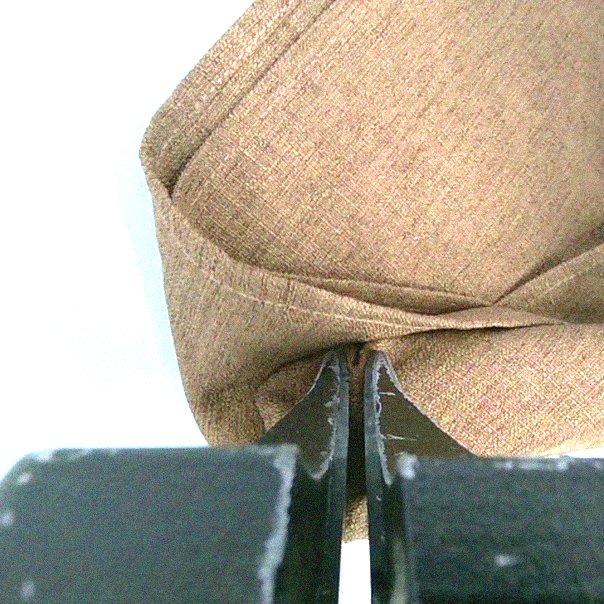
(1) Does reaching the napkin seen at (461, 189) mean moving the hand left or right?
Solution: right
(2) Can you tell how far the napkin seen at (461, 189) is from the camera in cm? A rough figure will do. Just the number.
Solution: 17
